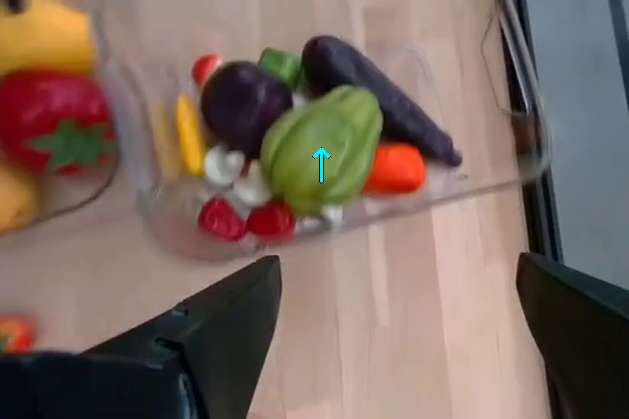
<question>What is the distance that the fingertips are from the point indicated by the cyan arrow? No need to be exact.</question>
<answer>145 millimeters.</answer>
